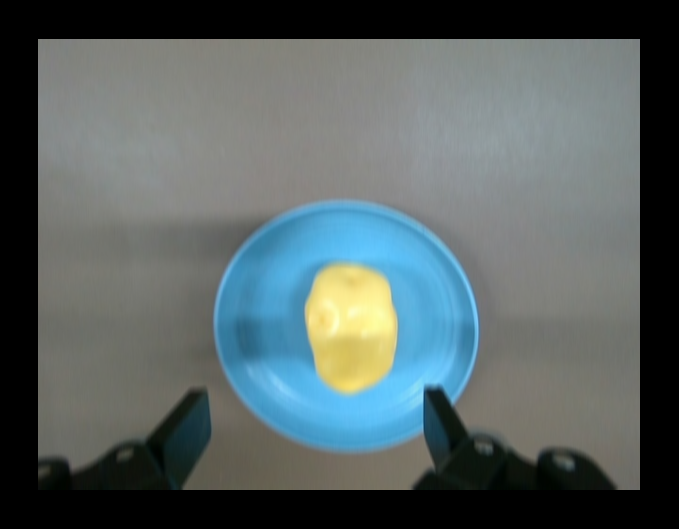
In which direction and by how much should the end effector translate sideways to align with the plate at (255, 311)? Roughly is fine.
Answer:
left 2 in
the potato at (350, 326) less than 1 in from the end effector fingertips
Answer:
no
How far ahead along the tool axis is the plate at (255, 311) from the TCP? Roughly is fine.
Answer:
5 in
